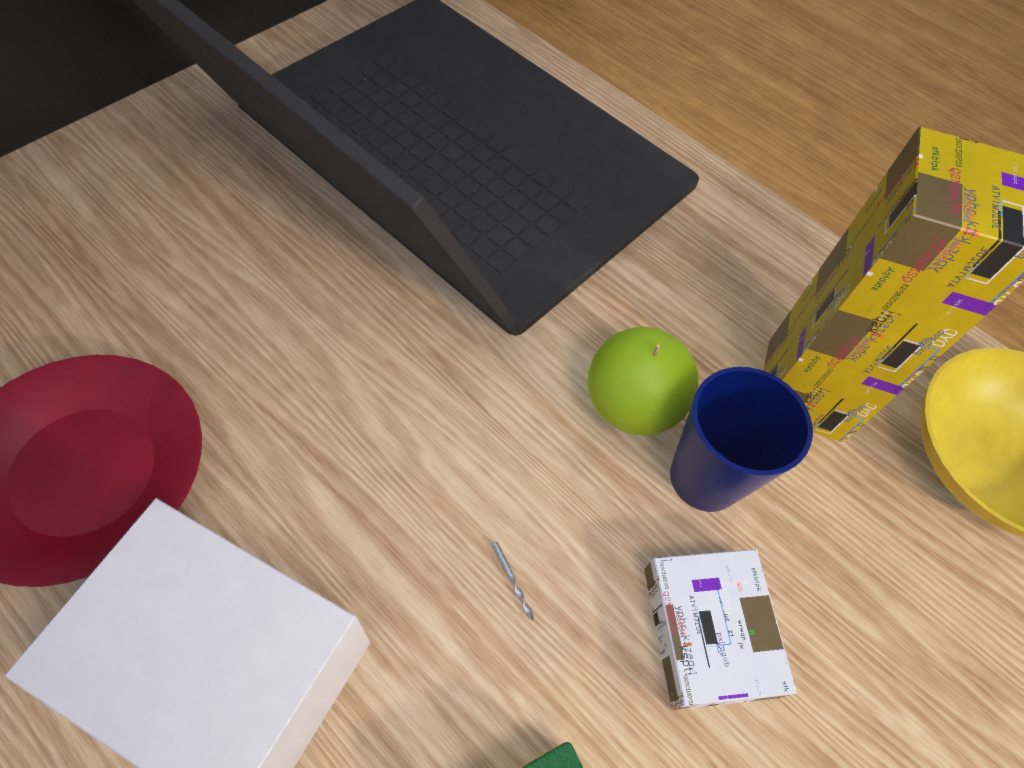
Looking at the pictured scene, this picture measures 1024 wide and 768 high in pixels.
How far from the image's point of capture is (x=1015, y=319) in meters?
1.399

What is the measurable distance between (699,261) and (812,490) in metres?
0.211

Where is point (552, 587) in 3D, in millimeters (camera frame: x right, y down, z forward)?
(26, 131, 457)

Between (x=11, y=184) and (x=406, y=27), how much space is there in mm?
383

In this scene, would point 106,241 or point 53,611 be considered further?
point 106,241

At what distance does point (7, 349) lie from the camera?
0.515m

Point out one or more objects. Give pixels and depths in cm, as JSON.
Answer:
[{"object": "box", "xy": [904, 279], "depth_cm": 38.2}, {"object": "plate", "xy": [87, 462], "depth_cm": 47.3}]

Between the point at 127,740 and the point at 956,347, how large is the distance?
2.043 ft

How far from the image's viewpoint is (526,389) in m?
0.529

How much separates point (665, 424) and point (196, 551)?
294 mm

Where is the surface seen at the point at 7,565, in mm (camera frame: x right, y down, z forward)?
(-301, 108, 426)

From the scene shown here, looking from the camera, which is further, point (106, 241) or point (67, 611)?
point (106, 241)

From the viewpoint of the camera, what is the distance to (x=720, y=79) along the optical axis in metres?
1.703

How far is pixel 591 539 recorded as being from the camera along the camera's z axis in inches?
18.70

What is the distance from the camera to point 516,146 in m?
0.639

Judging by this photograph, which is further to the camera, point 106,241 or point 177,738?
point 106,241

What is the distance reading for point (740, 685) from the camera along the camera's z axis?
16.12 inches

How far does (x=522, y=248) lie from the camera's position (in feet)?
1.899
